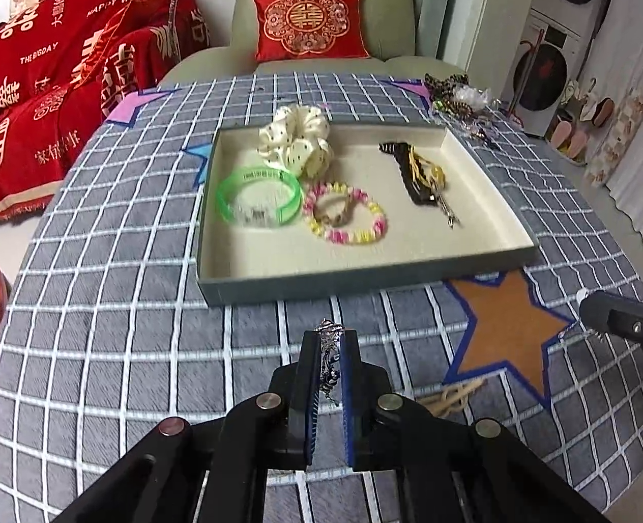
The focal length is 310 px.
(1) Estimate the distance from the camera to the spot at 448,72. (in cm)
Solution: 80.9 centimetres.
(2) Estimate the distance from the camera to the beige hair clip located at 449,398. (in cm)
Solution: 18.5 centimetres.
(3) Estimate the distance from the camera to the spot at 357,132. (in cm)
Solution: 34.9 centimetres.
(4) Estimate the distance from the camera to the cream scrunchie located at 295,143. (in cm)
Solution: 27.9 centimetres.
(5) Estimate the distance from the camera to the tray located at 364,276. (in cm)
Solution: 21.7 centimetres.
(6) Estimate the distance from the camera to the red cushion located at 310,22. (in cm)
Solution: 87.1 centimetres.
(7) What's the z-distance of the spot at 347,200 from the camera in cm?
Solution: 28.4 centimetres.
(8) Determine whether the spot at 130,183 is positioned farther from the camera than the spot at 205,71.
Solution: No.
